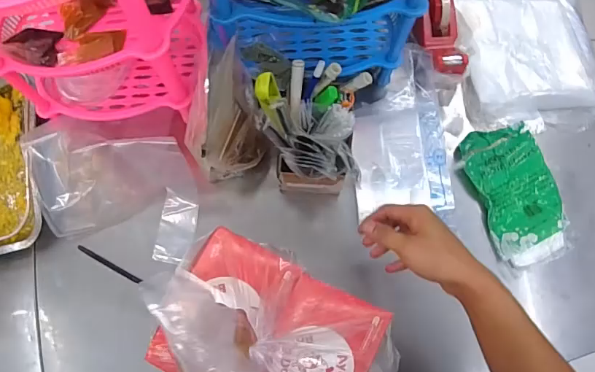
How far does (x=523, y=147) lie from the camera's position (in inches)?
24.98

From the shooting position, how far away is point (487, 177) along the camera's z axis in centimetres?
62.8

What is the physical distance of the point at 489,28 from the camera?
2.253 ft

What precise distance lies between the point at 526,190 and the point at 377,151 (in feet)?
0.794

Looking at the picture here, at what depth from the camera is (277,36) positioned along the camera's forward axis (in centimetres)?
65.1

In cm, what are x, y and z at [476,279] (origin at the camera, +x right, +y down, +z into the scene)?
(17.5, 9.2, 40.7)

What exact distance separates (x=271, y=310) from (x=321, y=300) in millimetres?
54

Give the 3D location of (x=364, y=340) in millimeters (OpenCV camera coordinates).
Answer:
(70, 163, 447)

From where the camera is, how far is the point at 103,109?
0.638 m

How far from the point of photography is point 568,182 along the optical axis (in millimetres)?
639

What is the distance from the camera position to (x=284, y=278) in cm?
47.6

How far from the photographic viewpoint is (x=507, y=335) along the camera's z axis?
0.383 metres

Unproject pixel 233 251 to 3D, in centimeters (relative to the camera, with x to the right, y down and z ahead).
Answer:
(-7.0, 7.2, 48.6)

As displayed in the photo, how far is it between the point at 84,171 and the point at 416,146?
0.500 metres

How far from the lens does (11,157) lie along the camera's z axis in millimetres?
643
